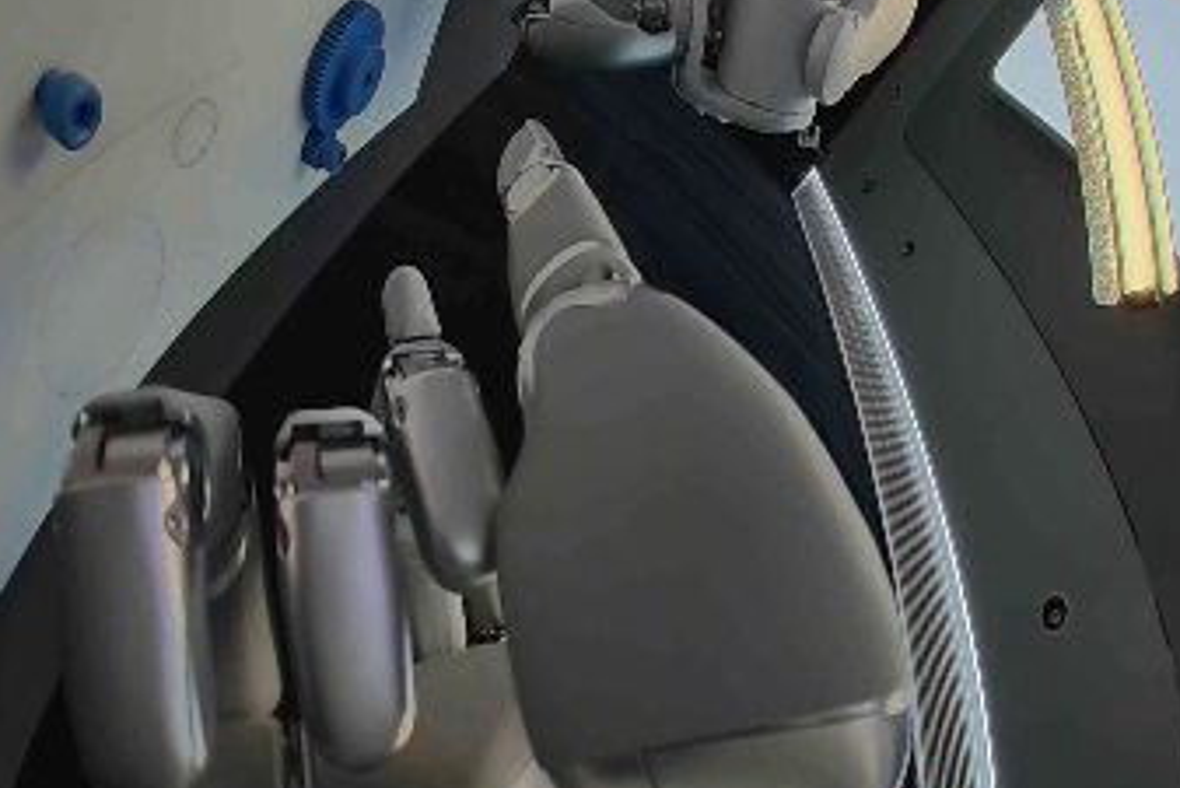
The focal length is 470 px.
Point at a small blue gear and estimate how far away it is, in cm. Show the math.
Pixel: (344, 68)
Edge pixels: (301, 160), (373, 9)
Apparent size = sqrt((373 - 301)**2 + (160 - 9)**2) = 167 px
Actual size ~ 7.8 cm
Distance from the camera = focal length * actual size / apparent size = 470 * 7.8 / 167 = 22.0 cm
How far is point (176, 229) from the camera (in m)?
0.162
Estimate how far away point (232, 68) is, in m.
0.149
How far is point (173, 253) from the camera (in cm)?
16.7
